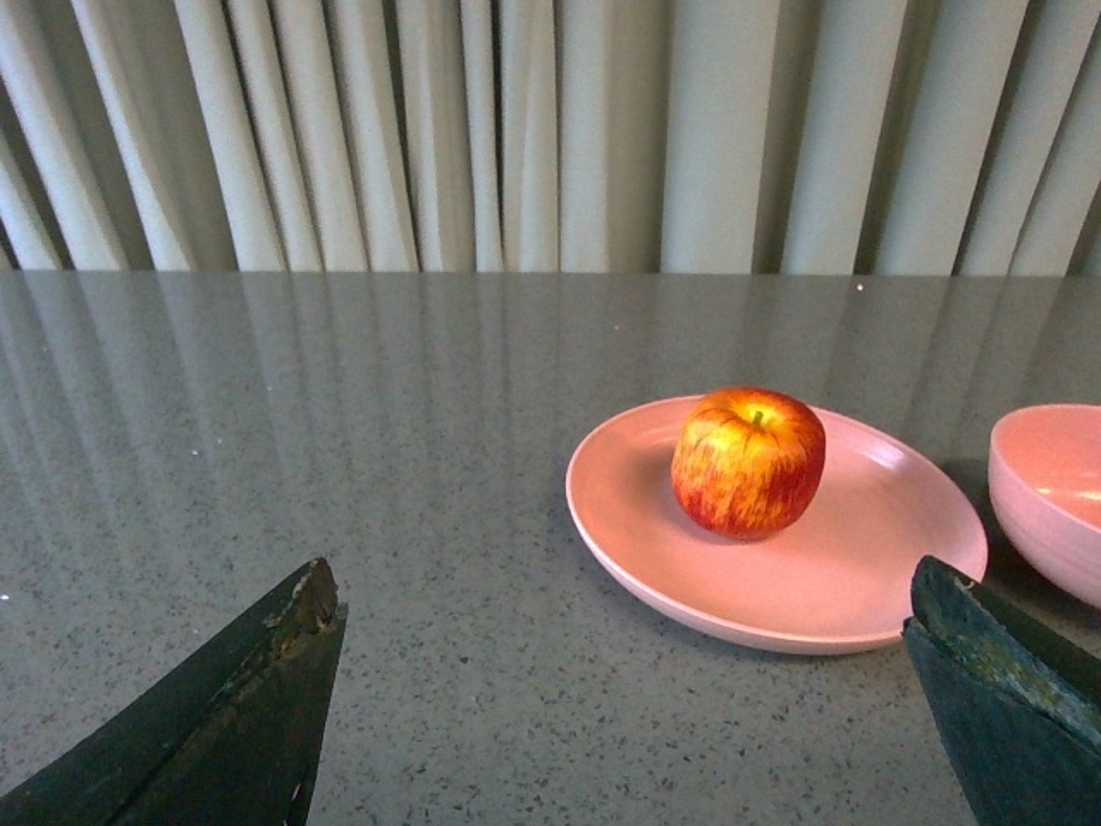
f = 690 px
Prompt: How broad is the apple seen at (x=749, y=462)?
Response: 6.7 centimetres.

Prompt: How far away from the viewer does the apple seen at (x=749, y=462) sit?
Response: 30.2 centimetres.

